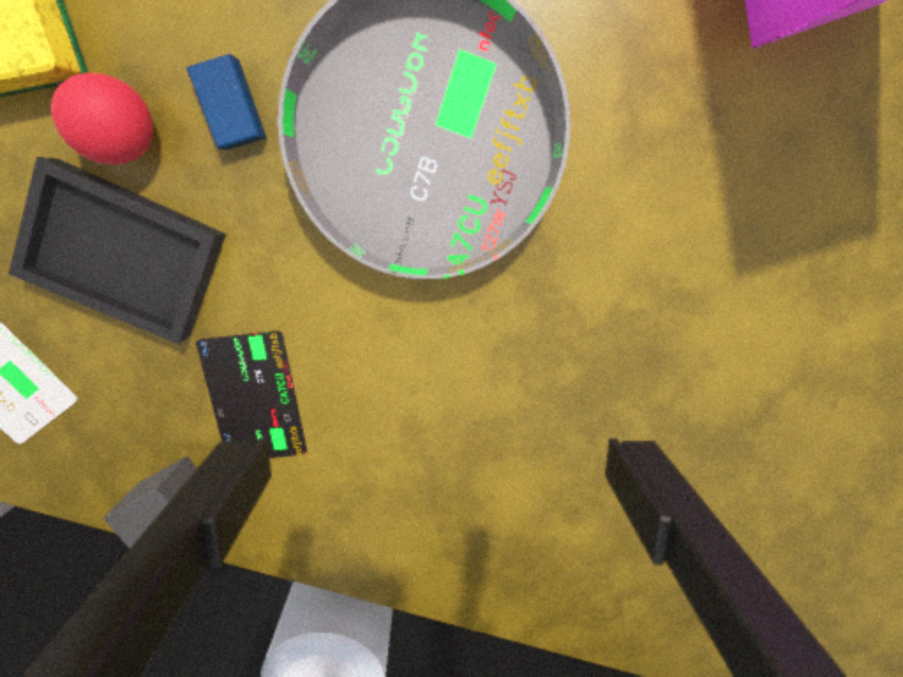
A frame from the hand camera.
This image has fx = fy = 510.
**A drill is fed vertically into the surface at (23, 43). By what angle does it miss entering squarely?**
0 degrees

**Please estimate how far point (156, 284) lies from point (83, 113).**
0.095 m

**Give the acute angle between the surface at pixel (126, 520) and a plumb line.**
90 degrees

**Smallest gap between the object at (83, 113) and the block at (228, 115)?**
0.026 m

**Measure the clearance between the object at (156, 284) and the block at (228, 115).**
0.044 m

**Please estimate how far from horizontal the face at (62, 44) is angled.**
89 degrees

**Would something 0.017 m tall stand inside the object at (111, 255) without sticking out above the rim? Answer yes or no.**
no

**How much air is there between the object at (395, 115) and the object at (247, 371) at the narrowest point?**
0.070 m

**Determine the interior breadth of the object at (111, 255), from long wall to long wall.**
0.056 m

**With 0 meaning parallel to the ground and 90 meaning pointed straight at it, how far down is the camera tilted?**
74 degrees

